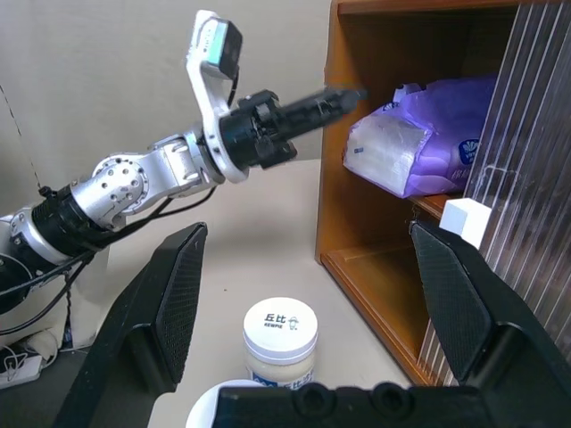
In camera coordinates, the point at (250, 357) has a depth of 0.240 meters.
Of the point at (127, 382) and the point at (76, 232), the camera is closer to the point at (127, 382).
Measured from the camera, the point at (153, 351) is 0.070 meters away.
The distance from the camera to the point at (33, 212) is 0.300 meters.
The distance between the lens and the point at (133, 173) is 0.294 meters.
